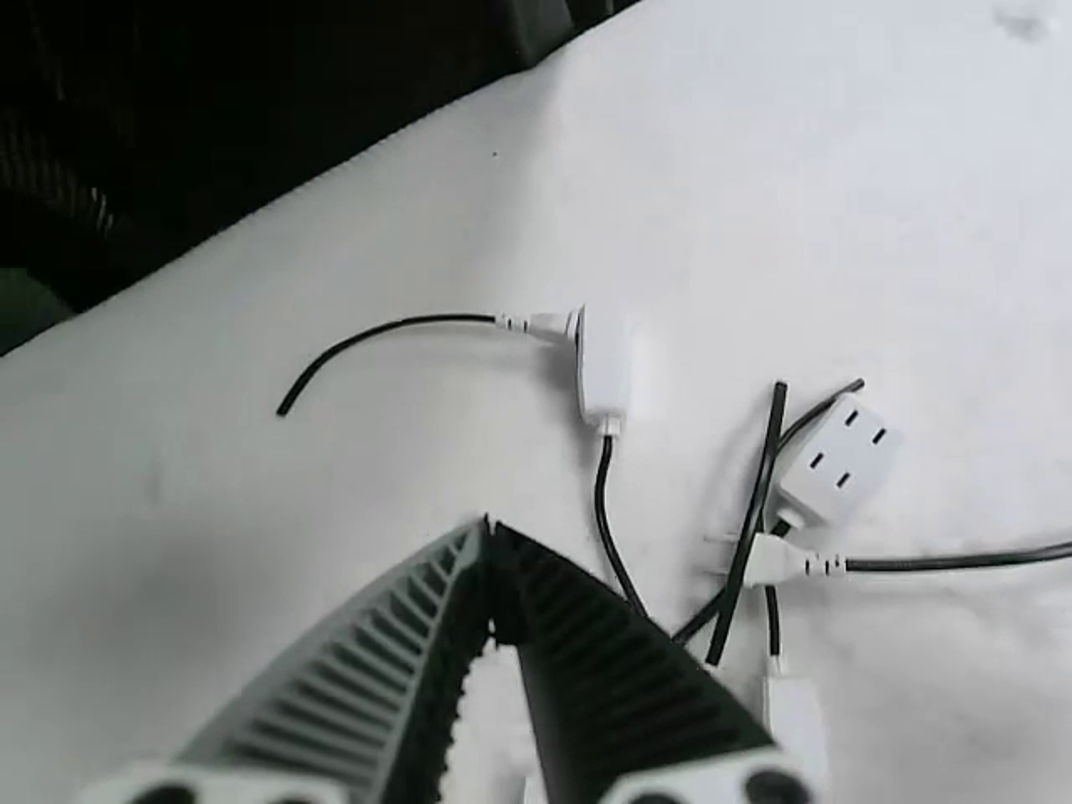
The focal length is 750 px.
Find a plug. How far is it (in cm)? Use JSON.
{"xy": [843, 461], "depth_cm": 29.4}
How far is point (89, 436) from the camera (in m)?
0.393
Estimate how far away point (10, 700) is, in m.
0.360
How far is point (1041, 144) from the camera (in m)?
0.331
